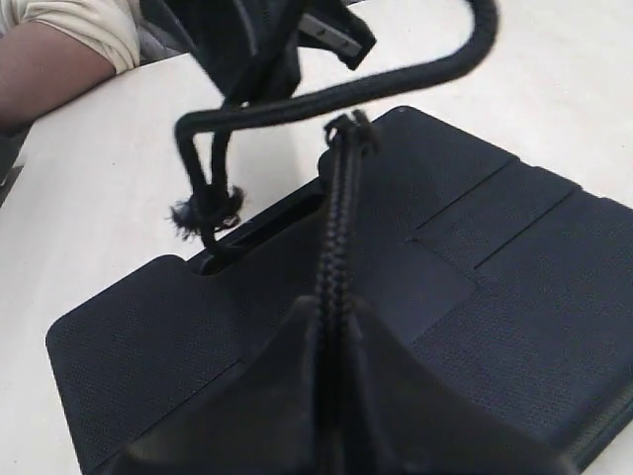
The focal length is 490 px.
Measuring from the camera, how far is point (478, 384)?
19.2 cm

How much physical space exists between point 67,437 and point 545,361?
0.839 feet

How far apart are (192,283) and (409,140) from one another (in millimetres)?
160

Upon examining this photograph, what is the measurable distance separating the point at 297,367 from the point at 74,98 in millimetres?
645

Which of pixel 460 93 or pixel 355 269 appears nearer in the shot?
pixel 355 269

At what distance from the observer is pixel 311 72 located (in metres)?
0.541

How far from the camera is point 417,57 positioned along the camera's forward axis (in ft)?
1.691

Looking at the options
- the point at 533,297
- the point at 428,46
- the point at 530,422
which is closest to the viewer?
the point at 530,422

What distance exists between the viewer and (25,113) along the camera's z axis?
0.596 meters

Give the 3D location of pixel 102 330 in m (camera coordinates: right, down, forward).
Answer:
(-0.112, 0.059, 0.259)

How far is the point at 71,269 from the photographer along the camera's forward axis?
387mm

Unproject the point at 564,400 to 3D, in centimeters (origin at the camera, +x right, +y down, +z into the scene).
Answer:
(9.2, 6.7, 18.2)

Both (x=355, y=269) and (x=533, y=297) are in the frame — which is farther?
(x=355, y=269)

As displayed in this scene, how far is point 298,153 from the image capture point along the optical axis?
1.430 feet

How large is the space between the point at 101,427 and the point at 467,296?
0.173 metres

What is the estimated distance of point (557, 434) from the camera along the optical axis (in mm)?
175

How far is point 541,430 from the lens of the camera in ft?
0.577

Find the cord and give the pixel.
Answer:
(341, 227)
